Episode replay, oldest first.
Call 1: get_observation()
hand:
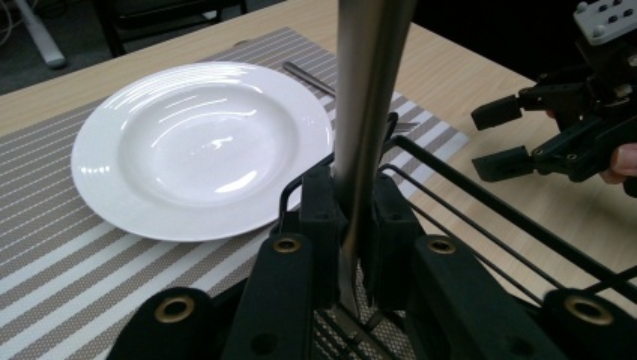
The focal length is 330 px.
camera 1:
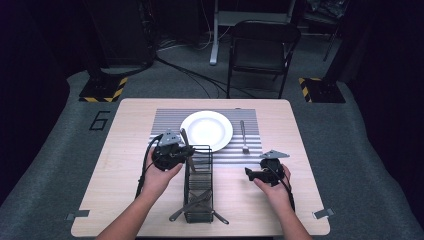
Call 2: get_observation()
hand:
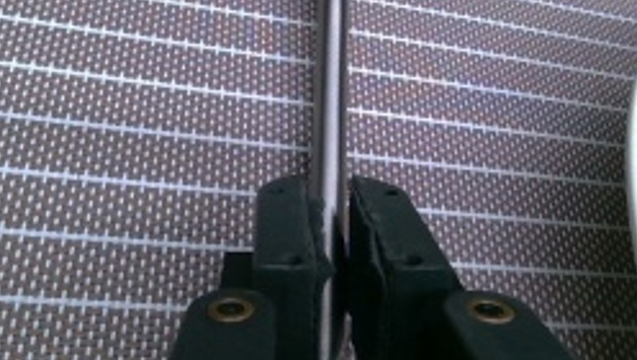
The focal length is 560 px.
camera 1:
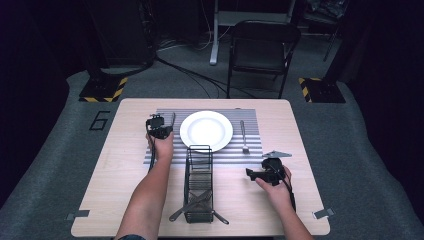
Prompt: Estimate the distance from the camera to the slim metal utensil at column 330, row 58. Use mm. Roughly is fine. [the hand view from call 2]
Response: 128

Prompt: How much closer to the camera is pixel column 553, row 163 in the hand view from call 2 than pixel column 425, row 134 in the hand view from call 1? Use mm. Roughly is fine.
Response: 203

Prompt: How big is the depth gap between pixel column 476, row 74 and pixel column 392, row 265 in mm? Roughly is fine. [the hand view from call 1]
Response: 354

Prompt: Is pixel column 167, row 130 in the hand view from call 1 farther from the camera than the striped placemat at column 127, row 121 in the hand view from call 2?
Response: Yes

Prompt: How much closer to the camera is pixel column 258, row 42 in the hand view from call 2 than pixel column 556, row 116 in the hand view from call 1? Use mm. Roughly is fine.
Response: 147

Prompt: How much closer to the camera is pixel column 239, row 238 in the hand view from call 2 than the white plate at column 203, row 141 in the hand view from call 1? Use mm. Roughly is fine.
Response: 194

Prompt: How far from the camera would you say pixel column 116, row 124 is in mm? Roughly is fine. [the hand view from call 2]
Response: 117

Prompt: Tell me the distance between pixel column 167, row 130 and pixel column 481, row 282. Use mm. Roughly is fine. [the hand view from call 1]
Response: 311

